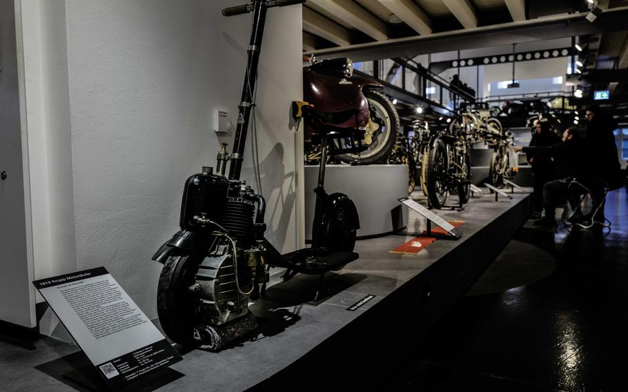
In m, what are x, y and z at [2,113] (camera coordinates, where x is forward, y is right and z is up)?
(1.82, -1.22, 0.32)

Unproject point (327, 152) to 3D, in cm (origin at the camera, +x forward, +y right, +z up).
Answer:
(318, 9, 29)

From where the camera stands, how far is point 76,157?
1759mm

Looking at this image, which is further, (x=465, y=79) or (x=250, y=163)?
(x=465, y=79)

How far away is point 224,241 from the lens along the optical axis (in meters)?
1.78

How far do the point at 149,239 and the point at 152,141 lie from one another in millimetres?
436

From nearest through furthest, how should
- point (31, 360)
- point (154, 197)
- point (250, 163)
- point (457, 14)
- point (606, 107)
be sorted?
point (31, 360)
point (154, 197)
point (250, 163)
point (457, 14)
point (606, 107)

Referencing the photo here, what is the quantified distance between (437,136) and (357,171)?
1.97 metres

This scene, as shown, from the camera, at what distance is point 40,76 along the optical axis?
180 centimetres

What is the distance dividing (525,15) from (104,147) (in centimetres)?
495

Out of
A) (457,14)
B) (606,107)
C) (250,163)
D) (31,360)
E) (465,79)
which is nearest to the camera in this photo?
(31,360)

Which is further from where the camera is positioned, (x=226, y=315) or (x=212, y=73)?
(x=212, y=73)

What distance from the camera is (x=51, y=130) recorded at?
1.82 m

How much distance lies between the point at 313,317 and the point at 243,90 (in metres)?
1.06

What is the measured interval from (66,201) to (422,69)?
1354cm

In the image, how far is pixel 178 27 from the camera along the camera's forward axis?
85.4 inches

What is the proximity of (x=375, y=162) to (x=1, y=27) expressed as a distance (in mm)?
3864

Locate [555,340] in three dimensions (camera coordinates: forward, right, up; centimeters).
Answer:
(275, 143, -85)

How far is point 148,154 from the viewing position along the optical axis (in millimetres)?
2041

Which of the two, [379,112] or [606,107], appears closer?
[379,112]

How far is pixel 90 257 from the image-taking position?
182 centimetres

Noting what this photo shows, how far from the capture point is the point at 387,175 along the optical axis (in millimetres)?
4480

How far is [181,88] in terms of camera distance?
220 centimetres
